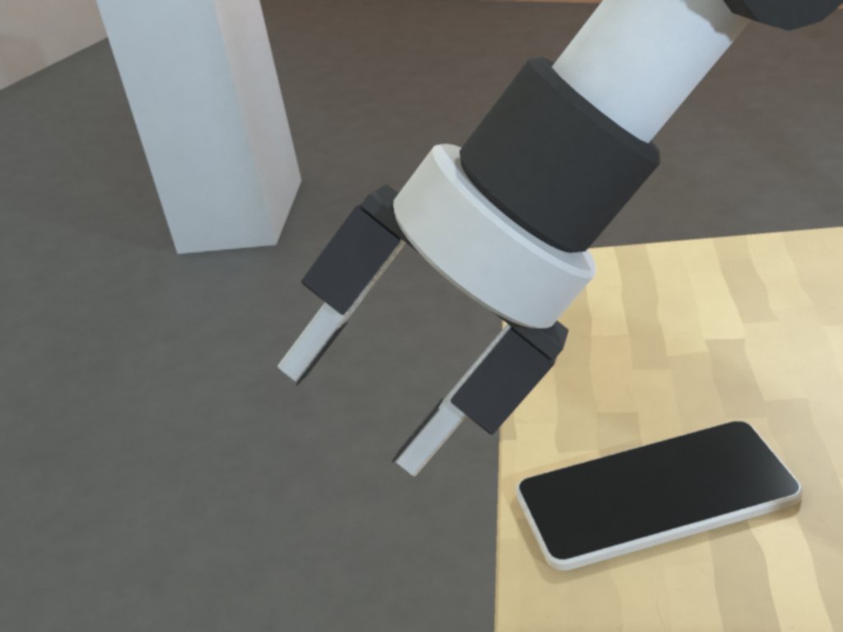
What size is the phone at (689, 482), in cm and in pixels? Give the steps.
Physical size ≈ 15.7 cm
Edges: (531, 528), (778, 457)
Size in pixels = √((778 − 531)² + (528 − 457)²) = 257 px
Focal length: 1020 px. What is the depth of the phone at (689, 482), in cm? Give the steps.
Depth = focal length × physical size ÷ size in pixels = 1020 × 15.7 ÷ 257 = 62.3 cm
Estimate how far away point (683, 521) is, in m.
0.587
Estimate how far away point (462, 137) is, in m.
2.902
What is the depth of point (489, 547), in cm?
158.4
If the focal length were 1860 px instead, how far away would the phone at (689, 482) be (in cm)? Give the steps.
Depth = focal length × physical size ÷ size in pixels = 1860 × 15.7 ÷ 257 = 113.6 cm
